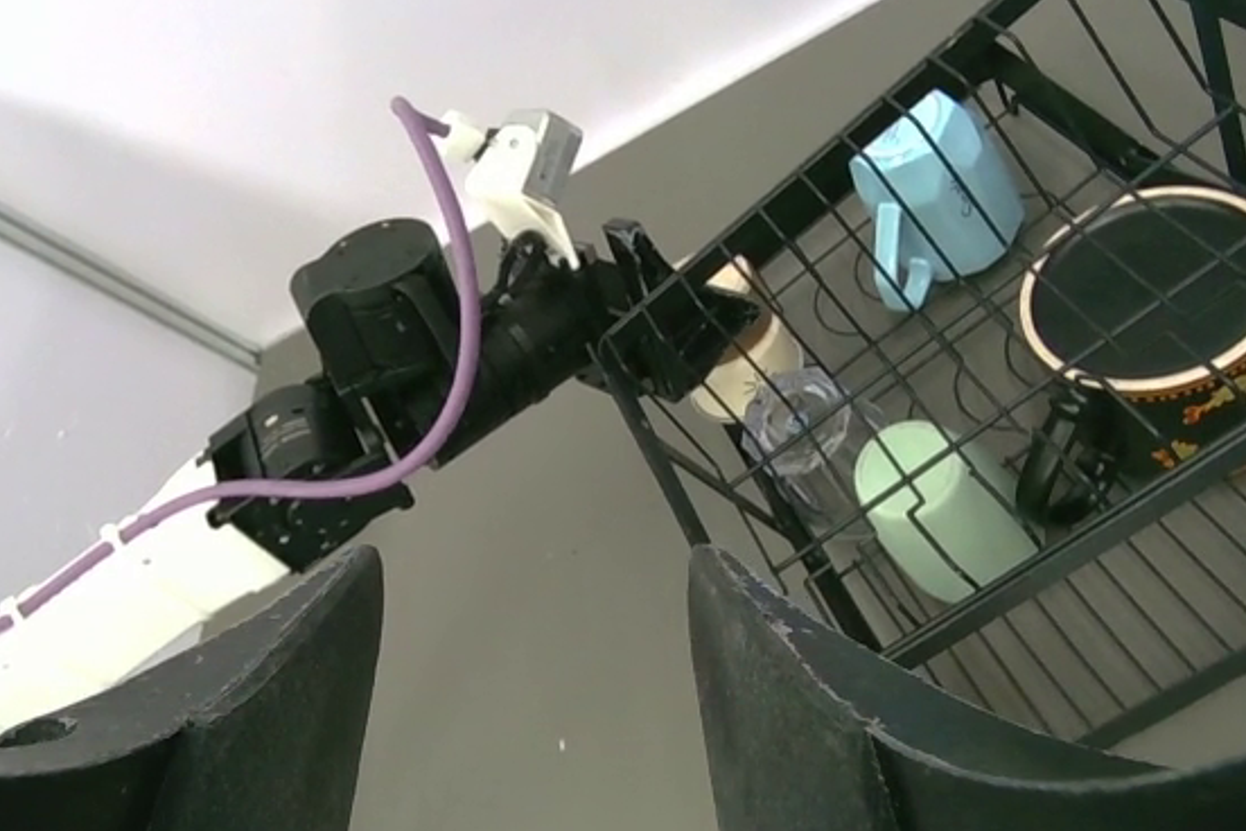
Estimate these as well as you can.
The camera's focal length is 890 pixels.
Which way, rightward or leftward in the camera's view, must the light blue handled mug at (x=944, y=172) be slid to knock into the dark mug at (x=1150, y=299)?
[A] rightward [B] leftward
A

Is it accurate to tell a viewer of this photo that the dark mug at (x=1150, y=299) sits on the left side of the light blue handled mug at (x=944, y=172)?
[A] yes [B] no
B

